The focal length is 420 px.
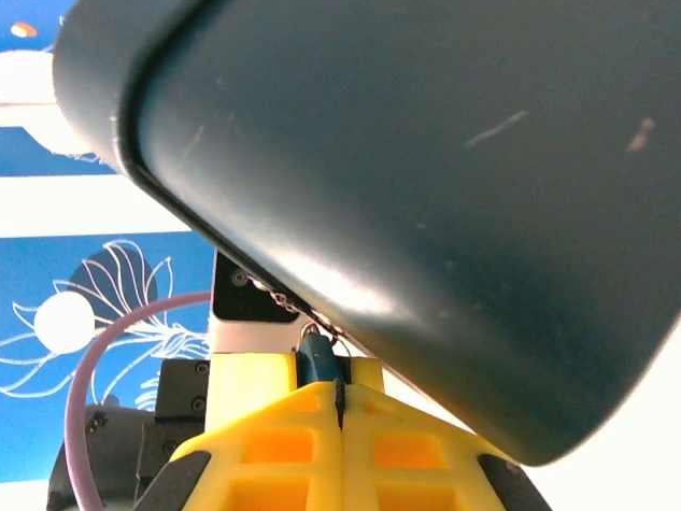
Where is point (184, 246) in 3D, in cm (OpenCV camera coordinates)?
(-28.0, -1.6, 75.5)

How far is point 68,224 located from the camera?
0.749 m

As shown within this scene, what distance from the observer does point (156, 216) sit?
76.0cm

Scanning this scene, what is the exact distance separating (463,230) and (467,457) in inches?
1.47

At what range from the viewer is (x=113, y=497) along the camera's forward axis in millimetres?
203

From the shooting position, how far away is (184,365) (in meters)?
0.175

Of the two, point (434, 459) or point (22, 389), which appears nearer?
point (434, 459)

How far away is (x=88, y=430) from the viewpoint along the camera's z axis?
212 millimetres

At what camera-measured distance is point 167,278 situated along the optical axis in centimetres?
74.6

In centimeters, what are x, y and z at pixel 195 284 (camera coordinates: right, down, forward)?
(-25.7, 5.1, 74.7)

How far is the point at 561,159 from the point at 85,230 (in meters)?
0.854

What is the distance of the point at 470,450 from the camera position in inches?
2.57

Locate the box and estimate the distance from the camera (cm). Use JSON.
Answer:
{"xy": [426, 158], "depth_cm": 4.8}

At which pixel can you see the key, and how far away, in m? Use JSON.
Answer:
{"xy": [340, 400], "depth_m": 0.081}

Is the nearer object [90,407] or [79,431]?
[79,431]

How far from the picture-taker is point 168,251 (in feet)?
2.470

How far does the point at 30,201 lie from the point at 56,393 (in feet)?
1.124

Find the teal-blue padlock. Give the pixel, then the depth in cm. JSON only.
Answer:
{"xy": [320, 362], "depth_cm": 10.7}

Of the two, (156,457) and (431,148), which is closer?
(431,148)

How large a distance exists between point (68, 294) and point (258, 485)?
2.689 ft
